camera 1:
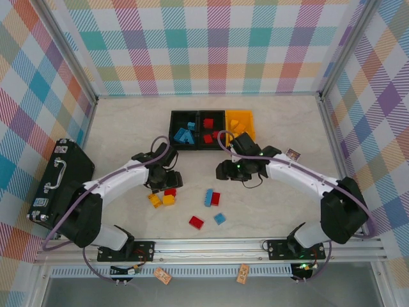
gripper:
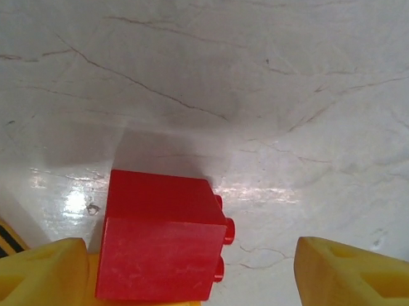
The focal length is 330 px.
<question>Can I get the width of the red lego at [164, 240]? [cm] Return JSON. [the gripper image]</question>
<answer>{"estimate_cm": 3.8}</answer>
